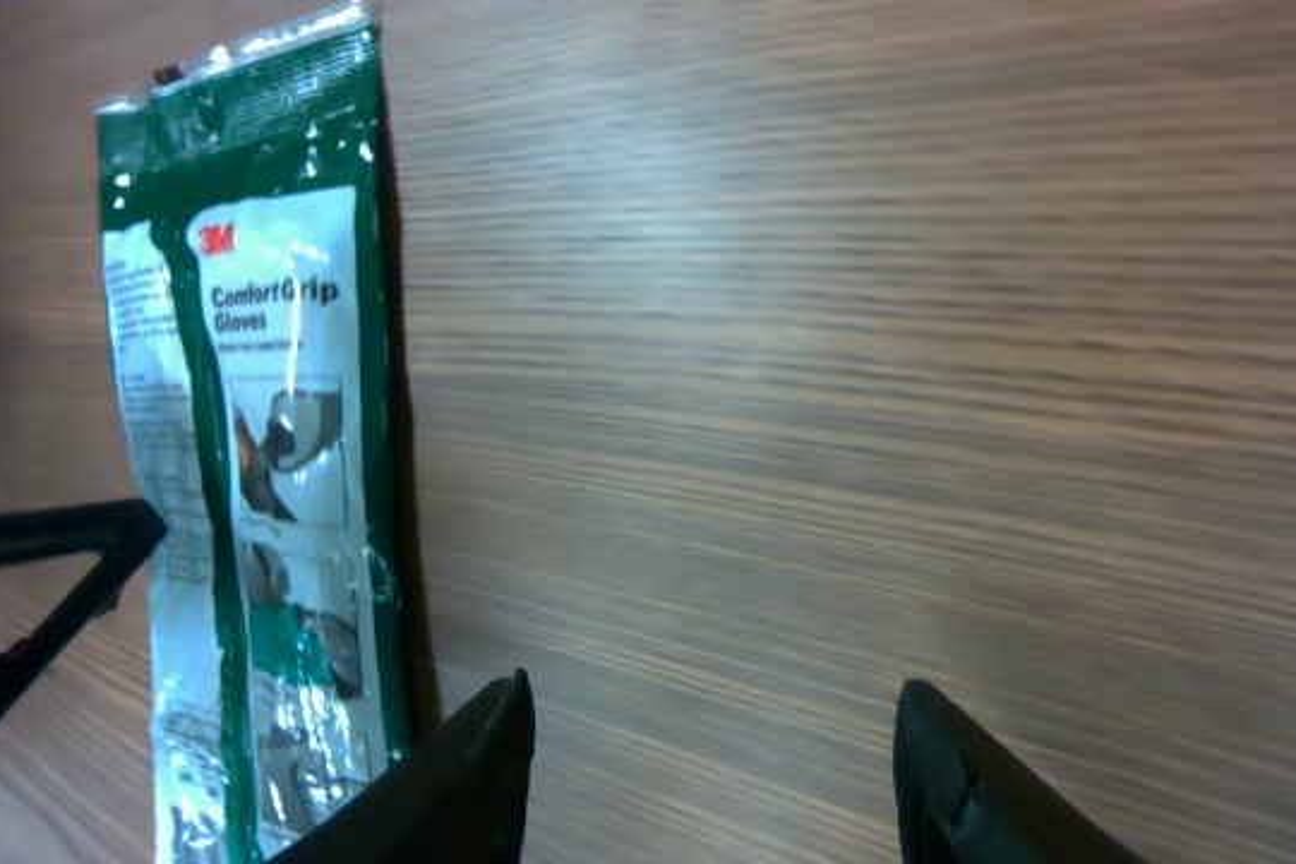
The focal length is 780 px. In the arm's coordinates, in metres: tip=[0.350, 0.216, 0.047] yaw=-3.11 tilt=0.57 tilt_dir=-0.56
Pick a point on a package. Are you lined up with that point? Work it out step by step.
Package: at (243, 219)
Spot straight below the gripper: (861, 581)
Error right in the picture: about -0.183 m
Error up in the picture: about 0.078 m
Picture right, in the arm's axes = (cos(yaw), sin(yaw)) = (cos(-3.11), sin(-3.11)) = (-1.000, -0.032)
Picture up, in the arm's axes = (-sin(yaw), cos(yaw)) = (0.032, -1.000)
Move = error right * picture right + error up * picture up = -0.183 * (-1.000, -0.032) + 0.078 * (0.032, -1.000) = (0.185, -0.072) m
Goal = tip + move = (0.350, 0.216) + (0.185, -0.072) = (0.535, 0.144) m
Distance to move = sqrt(0.185^2 + (-0.072)^2) = 0.199 m
Lined up (within 0.02 m)? 0.199 >= 0.02, so no
